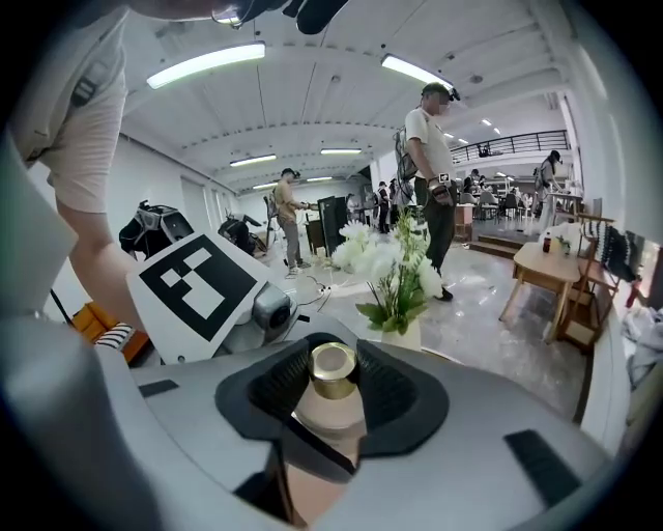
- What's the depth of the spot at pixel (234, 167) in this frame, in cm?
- I'd estimate 387 cm.
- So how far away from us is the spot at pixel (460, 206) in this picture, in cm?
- 255 cm from the camera.
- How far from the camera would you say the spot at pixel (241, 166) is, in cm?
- It's 396 cm away.
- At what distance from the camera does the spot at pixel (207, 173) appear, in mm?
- Roughly 3532 mm from the viewpoint.
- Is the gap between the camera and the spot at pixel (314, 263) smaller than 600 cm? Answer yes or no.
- yes
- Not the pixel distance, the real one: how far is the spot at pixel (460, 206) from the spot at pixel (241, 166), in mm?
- 5907 mm
